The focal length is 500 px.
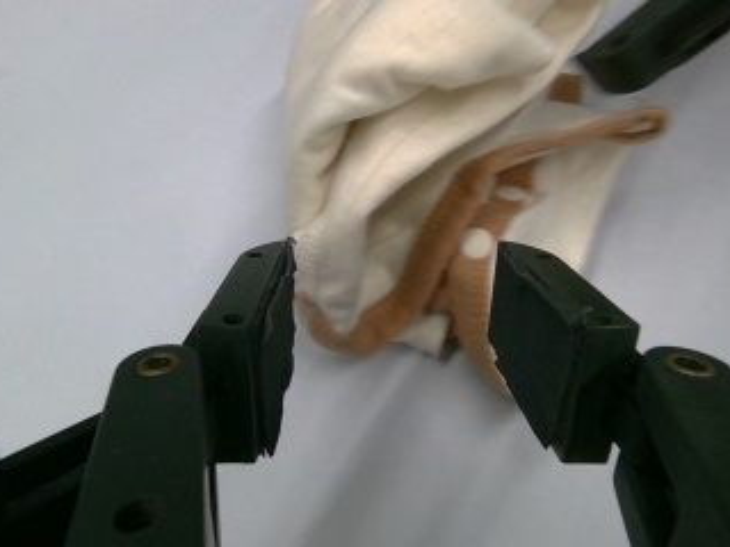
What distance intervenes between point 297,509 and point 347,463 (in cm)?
1.7

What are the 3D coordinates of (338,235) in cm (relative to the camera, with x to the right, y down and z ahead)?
(-0.6, -0.8, 10.9)

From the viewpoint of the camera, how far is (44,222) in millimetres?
176

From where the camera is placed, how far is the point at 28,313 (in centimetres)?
15.9

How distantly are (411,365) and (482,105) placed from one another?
0.251ft

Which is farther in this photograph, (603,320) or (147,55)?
(147,55)

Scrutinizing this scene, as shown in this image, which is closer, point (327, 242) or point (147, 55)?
point (327, 242)

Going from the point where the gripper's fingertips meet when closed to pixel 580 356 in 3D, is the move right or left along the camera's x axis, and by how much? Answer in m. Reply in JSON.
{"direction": "right", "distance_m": 0.021}

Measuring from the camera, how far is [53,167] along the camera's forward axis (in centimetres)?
18.8

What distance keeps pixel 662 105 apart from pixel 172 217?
196 millimetres

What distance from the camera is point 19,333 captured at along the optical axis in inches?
6.11

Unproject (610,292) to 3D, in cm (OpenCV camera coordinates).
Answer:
(7.9, 0.6, 16.0)

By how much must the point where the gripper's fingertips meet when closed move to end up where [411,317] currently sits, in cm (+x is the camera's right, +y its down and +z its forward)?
(0.5, 0.7, 3.3)

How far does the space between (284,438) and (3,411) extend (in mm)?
85

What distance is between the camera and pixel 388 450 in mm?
137

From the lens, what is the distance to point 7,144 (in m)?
0.195

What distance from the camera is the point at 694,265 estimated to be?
164mm

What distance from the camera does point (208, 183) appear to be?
0.183 meters

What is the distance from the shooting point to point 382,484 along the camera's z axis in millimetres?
133

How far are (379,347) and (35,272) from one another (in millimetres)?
121

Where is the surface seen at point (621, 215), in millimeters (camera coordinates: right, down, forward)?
(90, -20, 174)

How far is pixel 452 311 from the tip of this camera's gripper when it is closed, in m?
0.036

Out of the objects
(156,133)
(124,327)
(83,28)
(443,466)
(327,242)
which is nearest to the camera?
(327,242)

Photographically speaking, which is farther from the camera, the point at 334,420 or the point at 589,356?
the point at 334,420

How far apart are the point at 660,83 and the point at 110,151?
225 millimetres

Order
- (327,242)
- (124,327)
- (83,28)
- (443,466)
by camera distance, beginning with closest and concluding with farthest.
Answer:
(327,242)
(443,466)
(124,327)
(83,28)

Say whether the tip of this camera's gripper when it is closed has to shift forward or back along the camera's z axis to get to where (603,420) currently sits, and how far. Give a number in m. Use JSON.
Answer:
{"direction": "back", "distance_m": 0.042}
